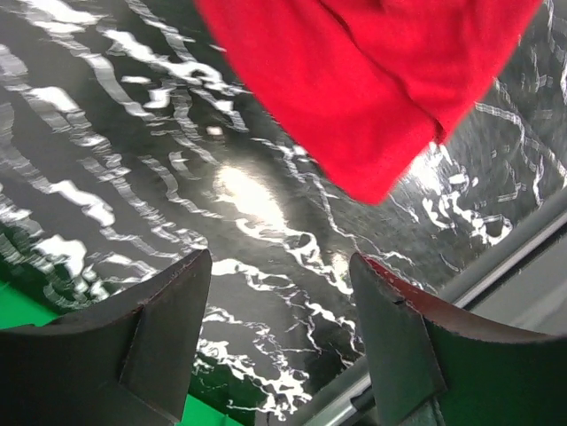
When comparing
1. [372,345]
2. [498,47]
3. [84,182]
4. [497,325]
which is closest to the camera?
[497,325]

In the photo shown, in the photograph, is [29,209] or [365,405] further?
[365,405]

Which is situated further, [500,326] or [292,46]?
[292,46]

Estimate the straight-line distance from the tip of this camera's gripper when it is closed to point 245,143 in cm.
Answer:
15.5

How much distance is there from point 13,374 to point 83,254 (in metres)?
0.297

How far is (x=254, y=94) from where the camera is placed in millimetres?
267

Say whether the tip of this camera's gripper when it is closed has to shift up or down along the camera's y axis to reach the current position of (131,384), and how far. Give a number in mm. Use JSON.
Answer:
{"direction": "down", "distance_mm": 17}

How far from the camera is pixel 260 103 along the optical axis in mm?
270

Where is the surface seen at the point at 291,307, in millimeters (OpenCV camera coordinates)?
(6, 89, 336)

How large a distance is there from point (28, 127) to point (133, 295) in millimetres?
252

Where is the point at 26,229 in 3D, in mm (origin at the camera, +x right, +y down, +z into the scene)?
(-224, 11, 296)

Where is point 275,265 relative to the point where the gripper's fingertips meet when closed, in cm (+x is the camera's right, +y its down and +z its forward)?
(-0.6, 2.6, 17.1)

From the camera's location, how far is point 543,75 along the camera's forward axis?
0.273 metres

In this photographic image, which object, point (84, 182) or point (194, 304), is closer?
point (194, 304)

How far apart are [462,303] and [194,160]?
292mm

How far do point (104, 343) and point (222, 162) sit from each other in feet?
0.763

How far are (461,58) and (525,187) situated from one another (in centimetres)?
13.7

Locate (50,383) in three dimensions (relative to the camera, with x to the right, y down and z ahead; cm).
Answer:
(-3.7, 2.6, 5.4)

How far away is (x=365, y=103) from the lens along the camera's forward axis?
27.0 cm

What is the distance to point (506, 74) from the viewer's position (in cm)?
27.1

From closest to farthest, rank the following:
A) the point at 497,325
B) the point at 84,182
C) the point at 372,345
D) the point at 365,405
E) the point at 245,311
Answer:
1. the point at 497,325
2. the point at 372,345
3. the point at 84,182
4. the point at 245,311
5. the point at 365,405

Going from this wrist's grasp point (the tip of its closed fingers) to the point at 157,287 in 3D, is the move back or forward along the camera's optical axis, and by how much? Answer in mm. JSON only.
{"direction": "back", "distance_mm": 49}

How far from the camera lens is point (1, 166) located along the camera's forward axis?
0.908 feet

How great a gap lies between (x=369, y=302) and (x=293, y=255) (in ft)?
0.645

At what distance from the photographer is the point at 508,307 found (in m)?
0.348

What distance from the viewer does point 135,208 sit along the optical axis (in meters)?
0.294

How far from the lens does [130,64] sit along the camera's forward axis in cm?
25.6
